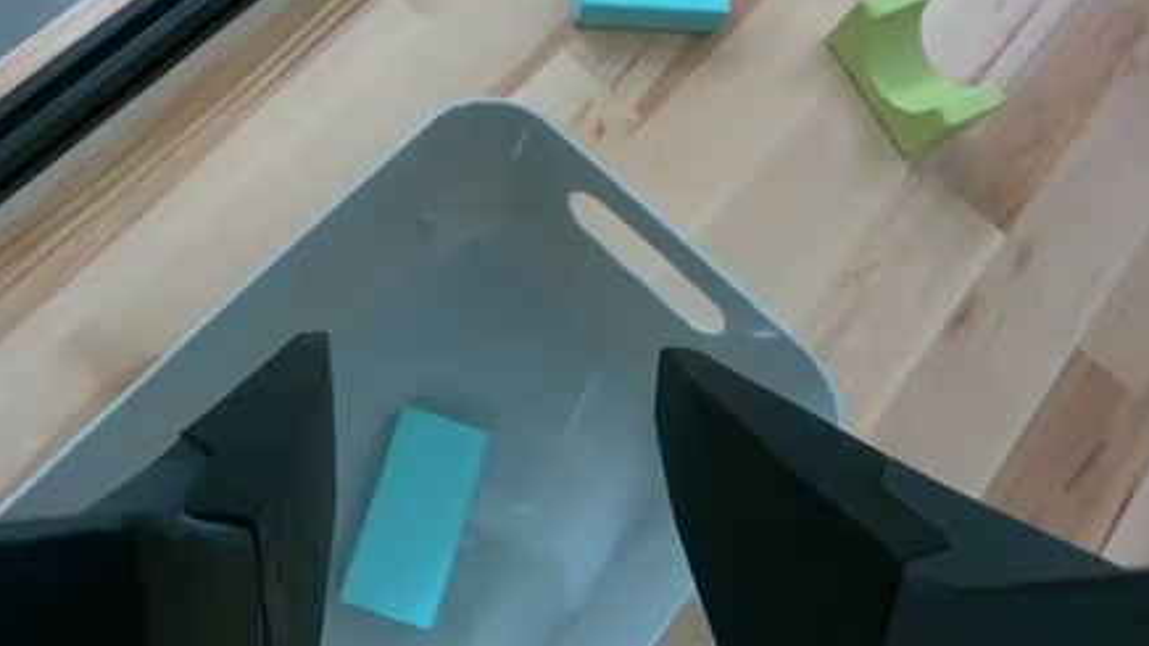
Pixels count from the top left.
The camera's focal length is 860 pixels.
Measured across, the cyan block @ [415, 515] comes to 29 millimeters.
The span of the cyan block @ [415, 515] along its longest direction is 60 millimeters.
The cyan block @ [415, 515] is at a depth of 260 millimeters.
